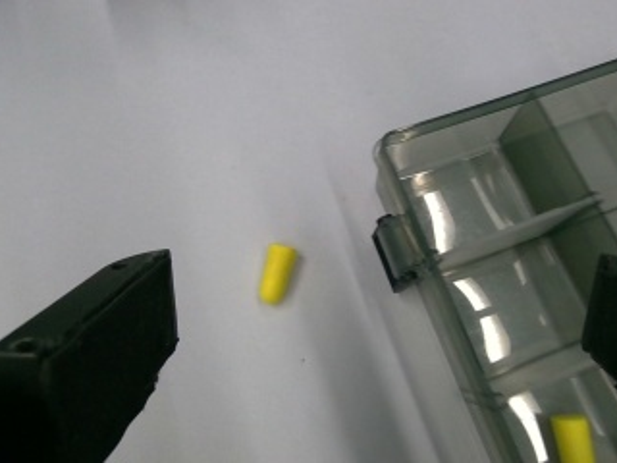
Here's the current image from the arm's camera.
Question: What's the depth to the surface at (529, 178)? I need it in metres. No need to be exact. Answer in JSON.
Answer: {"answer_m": 0.18}

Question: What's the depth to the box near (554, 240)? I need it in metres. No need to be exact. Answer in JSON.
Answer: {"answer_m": 0.17}

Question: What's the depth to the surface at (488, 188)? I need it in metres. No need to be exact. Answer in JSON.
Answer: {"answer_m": 0.19}

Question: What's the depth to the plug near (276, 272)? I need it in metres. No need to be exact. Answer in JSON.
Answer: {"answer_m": 0.17}

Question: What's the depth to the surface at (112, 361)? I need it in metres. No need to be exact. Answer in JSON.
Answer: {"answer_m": 0.07}

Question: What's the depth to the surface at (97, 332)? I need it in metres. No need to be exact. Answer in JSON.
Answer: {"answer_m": 0.06}

